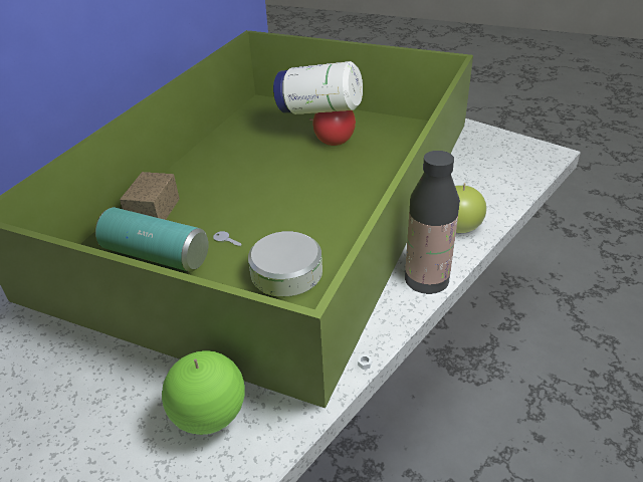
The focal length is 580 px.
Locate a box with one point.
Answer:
(152, 195)

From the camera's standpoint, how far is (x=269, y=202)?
2.657 ft

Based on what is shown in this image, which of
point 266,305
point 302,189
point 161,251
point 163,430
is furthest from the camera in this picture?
point 302,189

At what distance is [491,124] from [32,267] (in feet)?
6.775

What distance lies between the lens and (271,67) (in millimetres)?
1044

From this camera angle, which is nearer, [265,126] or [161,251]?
[161,251]

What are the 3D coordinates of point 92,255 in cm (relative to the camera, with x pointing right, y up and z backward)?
(-21.5, -1.4, -54.7)

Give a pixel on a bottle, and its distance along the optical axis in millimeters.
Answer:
[432,225], 598 millimeters

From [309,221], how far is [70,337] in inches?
12.64

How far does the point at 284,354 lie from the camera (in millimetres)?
519

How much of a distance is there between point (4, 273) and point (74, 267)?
125 mm

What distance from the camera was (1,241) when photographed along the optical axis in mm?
600

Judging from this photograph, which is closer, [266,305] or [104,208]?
[266,305]

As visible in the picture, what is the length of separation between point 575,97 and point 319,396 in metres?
2.378

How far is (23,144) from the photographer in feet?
2.931

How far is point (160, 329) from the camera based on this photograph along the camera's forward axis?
57.9 cm

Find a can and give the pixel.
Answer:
(285, 264)

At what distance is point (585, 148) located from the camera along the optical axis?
2.170 metres

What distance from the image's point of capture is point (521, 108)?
2.442m

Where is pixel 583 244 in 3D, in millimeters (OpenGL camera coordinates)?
(781, -10, -1732)
